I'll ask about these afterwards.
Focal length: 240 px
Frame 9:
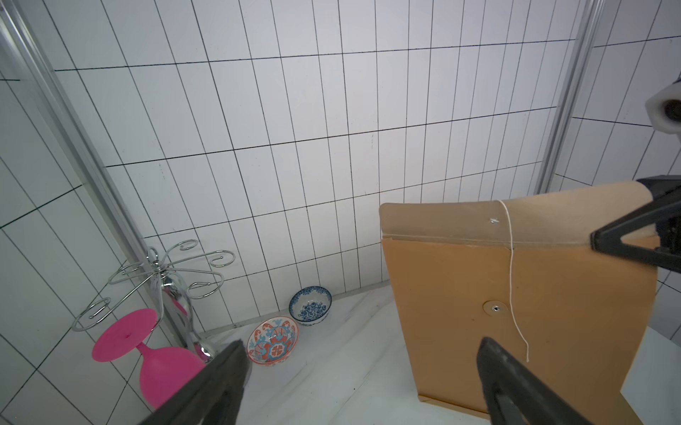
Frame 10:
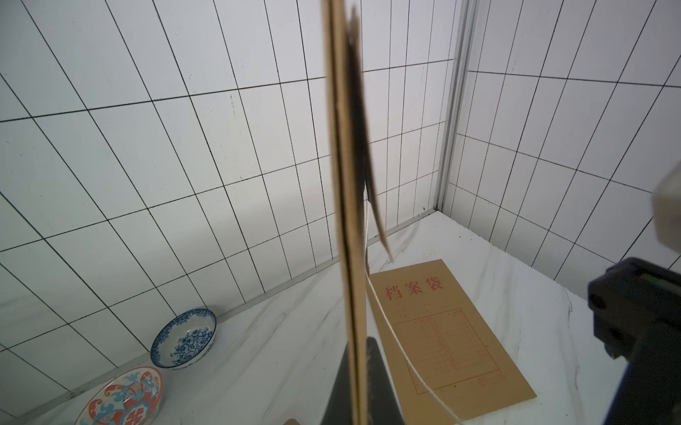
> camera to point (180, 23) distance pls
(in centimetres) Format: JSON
{"result_cm": 34.9}
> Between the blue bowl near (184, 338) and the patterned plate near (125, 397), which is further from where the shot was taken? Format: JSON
{"result": "blue bowl"}
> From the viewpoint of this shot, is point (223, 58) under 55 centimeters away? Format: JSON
{"result": true}
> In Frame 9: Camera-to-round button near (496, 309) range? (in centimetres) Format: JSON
{"result_cm": 25.4}
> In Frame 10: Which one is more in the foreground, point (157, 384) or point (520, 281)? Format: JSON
{"result": "point (157, 384)"}
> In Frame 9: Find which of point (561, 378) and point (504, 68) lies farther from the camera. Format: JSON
{"result": "point (504, 68)"}
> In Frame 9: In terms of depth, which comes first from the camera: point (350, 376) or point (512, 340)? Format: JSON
{"result": "point (512, 340)"}
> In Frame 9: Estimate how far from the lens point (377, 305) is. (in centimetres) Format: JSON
{"result_cm": 69.0}
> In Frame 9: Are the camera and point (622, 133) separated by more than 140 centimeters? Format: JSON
{"result": false}
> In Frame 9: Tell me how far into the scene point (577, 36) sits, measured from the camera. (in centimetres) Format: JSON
{"result_cm": 63.0}
